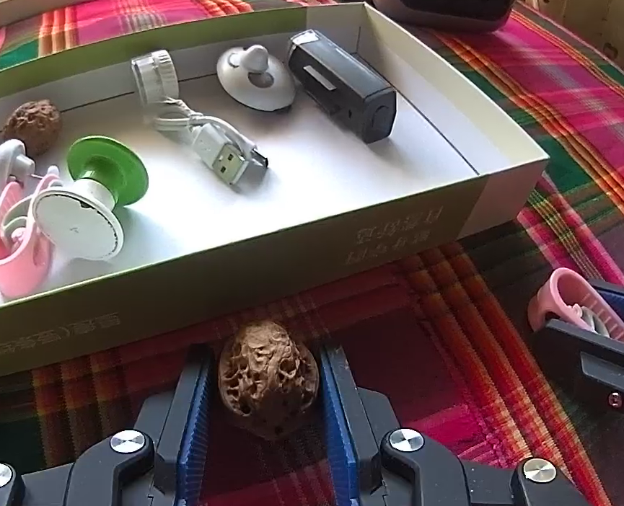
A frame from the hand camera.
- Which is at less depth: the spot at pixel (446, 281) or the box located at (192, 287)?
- the box located at (192, 287)
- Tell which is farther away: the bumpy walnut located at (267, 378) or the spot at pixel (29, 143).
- the spot at pixel (29, 143)
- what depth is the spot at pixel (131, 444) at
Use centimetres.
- around 7.5 cm
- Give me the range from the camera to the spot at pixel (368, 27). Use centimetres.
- around 23.0 cm
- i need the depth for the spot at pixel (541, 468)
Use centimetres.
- around 6.9 cm
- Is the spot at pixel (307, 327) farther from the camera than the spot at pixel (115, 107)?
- no
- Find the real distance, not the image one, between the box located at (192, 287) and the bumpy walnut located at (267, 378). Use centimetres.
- around 3.5 cm
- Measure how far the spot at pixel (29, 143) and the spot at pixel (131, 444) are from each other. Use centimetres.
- around 14.8 cm
